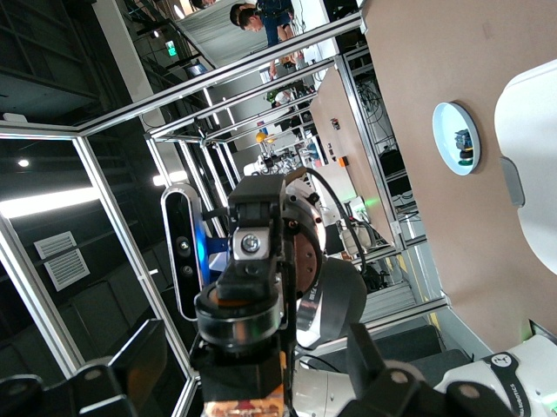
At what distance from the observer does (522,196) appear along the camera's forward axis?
0.398 metres

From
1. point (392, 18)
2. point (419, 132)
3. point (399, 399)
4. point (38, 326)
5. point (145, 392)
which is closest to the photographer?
point (399, 399)

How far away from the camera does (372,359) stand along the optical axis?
0.119 m

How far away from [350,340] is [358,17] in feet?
4.381

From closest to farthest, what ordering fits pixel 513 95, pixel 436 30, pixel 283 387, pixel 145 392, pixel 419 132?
pixel 145 392, pixel 283 387, pixel 513 95, pixel 436 30, pixel 419 132

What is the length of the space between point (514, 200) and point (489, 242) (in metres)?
0.505

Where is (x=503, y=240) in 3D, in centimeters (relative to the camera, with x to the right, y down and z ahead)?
(52.2, 7.1, 78.2)

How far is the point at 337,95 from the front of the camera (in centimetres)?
224.5

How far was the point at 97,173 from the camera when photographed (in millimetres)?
1349

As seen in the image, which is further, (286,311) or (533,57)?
(533,57)

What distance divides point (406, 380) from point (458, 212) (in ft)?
3.278

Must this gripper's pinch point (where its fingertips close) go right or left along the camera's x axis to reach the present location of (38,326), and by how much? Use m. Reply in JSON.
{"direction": "left", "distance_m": 0.638}

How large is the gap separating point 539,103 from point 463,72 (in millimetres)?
448

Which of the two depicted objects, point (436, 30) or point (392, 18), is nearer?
point (436, 30)

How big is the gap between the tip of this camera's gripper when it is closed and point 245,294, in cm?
4.0

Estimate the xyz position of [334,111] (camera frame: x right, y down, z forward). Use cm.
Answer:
(40.7, -74.4, 254.4)

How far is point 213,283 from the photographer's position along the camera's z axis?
8.65 inches

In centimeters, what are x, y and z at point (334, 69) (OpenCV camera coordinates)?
(32.4, -84.4, 202.0)

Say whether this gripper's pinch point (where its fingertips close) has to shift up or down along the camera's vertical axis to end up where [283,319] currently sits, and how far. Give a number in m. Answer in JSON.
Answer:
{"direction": "down", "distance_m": 0.024}

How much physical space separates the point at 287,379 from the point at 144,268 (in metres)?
1.332

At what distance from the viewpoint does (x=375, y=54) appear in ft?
3.951

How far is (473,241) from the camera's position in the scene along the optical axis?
0.943m

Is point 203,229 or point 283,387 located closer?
point 283,387

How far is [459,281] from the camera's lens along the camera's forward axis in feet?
3.834

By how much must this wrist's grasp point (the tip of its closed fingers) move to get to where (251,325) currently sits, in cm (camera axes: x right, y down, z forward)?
(-0.6, 0.9, 3.5)

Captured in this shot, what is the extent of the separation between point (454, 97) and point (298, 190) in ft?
2.053

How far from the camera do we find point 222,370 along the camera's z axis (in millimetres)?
200
